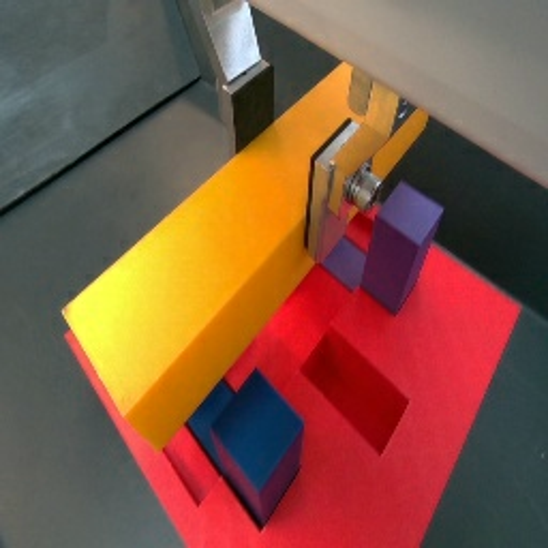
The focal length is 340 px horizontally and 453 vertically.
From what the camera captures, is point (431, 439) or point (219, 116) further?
point (219, 116)

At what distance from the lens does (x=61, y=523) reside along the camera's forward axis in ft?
0.747

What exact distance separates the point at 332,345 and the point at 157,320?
0.532 feet

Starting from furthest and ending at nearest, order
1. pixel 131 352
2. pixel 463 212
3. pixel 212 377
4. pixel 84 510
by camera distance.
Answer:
pixel 463 212
pixel 84 510
pixel 212 377
pixel 131 352

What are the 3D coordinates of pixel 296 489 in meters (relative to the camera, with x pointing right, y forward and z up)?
(0.016, 0.183, -0.089)

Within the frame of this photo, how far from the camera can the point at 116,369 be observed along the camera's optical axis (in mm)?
97

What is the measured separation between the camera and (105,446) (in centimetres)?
25.1

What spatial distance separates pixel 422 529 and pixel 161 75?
0.483m

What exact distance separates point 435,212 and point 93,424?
27.2 cm

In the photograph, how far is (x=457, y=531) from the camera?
218 mm

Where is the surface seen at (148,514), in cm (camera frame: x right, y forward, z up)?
(-8.2, 22.9, -12.5)

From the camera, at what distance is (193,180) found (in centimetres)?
39.1

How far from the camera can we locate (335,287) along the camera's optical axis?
0.850ft

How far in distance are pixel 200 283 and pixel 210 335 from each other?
13 mm

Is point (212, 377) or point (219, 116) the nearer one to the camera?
point (212, 377)

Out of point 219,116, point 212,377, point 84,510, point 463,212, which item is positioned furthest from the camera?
point 219,116

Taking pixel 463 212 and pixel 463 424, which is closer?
pixel 463 424

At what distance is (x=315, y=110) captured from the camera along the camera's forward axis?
0.496 feet

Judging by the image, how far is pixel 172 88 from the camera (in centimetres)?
47.4

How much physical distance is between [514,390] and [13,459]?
1.271 feet

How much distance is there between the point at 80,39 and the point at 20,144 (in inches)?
4.88

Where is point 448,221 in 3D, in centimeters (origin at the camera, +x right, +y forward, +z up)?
(17.0, 31.2, 3.7)

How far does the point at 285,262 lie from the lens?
0.415 feet
